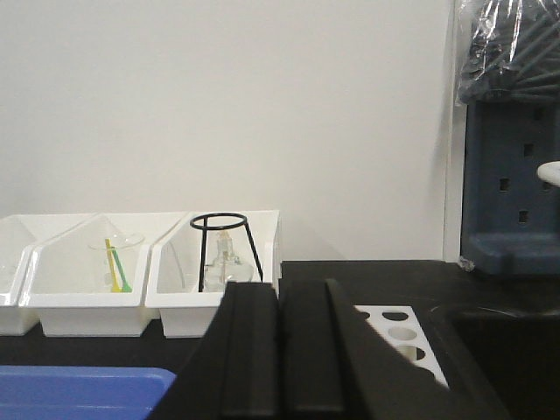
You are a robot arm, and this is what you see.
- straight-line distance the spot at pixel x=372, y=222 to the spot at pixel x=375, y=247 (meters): 0.05
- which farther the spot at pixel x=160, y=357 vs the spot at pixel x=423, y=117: spot at pixel x=423, y=117
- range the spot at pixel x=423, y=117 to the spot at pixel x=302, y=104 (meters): 0.21
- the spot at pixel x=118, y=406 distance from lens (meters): 0.42
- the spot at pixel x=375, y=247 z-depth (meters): 0.79
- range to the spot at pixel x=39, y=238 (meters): 0.76
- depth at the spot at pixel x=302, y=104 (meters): 0.75
